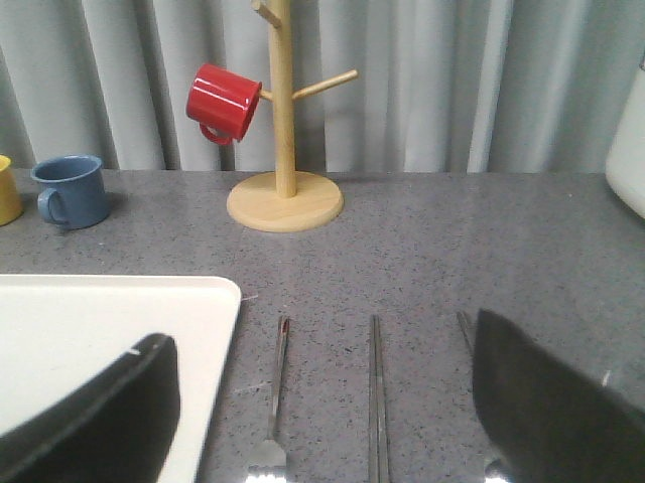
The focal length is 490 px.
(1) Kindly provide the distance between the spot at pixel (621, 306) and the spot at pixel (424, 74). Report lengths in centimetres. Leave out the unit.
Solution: 36.7
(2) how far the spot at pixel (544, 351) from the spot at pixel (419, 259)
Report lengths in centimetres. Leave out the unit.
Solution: 44.3
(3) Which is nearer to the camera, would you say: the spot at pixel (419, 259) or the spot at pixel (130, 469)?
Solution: spot at pixel (130, 469)
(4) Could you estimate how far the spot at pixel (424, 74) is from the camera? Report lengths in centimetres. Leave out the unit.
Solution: 66.1
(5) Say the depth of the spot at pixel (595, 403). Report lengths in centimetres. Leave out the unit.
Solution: 7.9
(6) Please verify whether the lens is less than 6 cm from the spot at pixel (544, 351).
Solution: No
